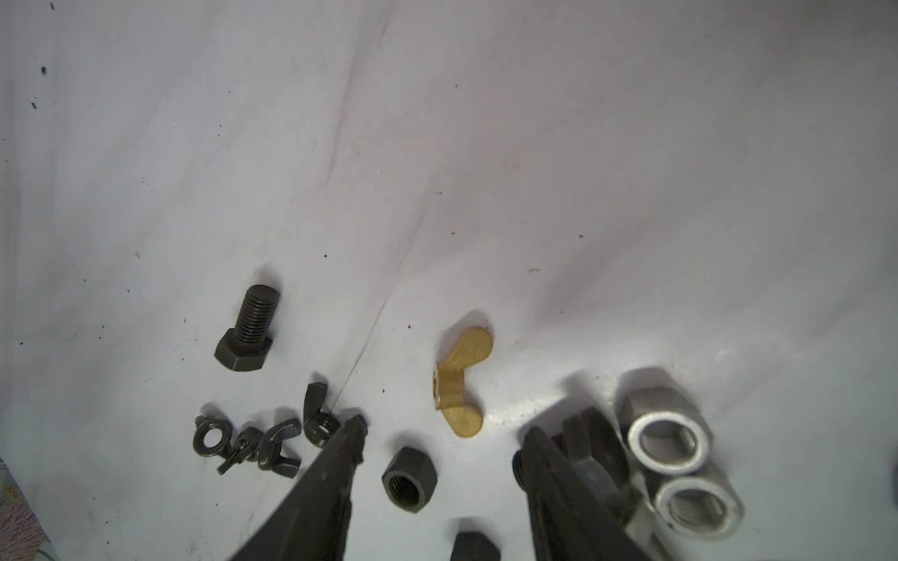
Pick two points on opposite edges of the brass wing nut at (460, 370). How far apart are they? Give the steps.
Actual size ≈ 4.5 cm
Edges: (453, 431), (466, 329)
Size in pixels = √((466 - 453)² + (431 - 329)²) = 103 px
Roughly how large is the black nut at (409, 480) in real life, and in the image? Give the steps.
Actual size ≈ 2.7 cm
Edges: (395, 504), (426, 454)
Size in pixels = √((426 - 395)² + (504 - 454)²) = 59 px
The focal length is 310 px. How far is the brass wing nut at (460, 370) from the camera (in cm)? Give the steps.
Distance from the camera = focal length × actual size / size in pixels = 310 × 4.5 / 103 = 13.5 cm
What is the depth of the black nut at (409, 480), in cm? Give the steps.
Distance from the camera = focal length × actual size / size in pixels = 310 × 2.7 / 59 = 14.2 cm
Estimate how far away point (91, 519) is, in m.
0.346
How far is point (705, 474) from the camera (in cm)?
10.5
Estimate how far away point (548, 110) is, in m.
0.107
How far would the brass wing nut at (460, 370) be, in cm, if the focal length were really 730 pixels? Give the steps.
Distance from the camera = focal length × actual size / size in pixels = 730 × 4.5 / 103 = 31.9 cm
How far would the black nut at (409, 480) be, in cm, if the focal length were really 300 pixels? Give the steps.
Distance from the camera = focal length × actual size / size in pixels = 300 × 2.7 / 59 = 13.7 cm
